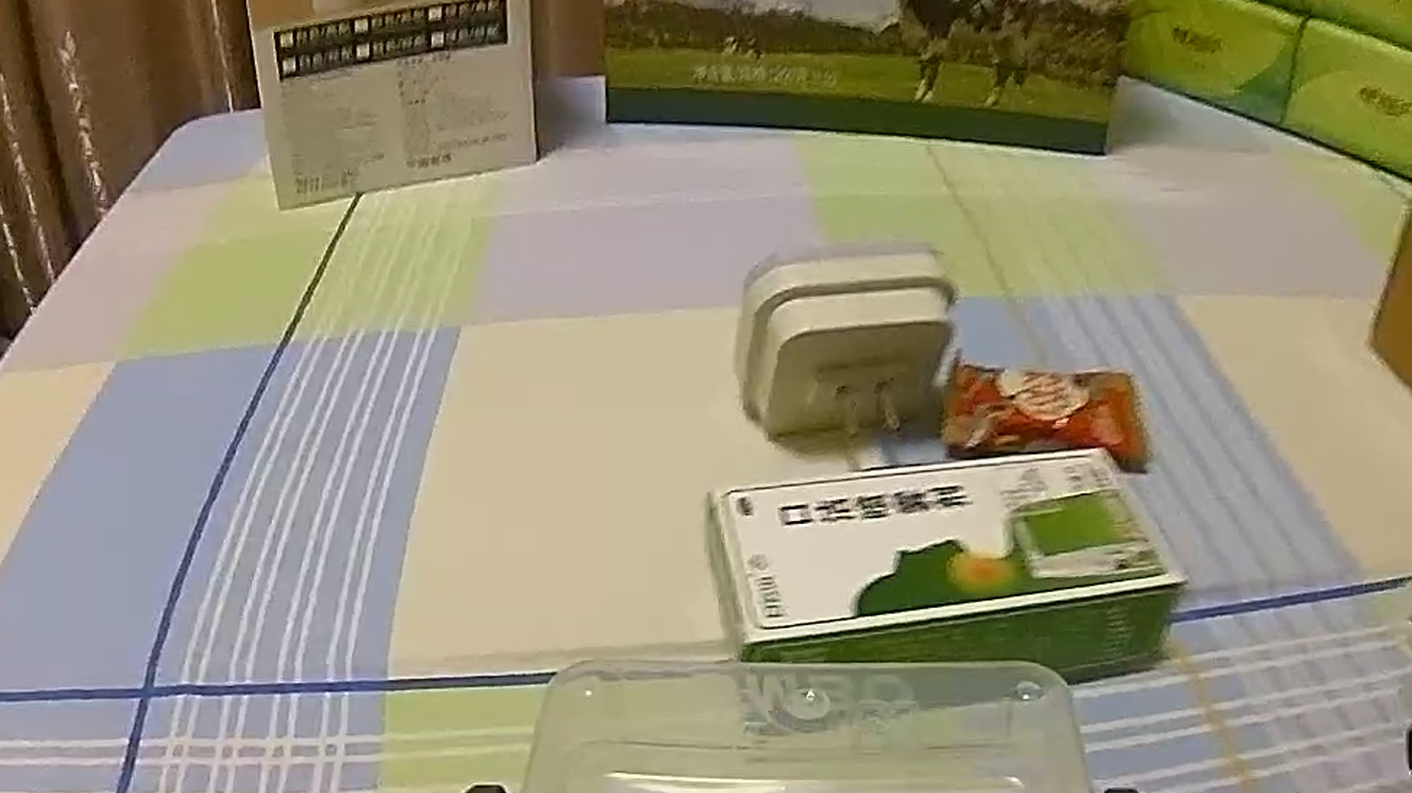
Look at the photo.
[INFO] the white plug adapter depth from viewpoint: 304 millimetres
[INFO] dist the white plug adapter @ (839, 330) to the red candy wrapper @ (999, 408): 67 millimetres
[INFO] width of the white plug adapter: 64 millimetres
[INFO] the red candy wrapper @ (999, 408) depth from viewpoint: 342 millimetres
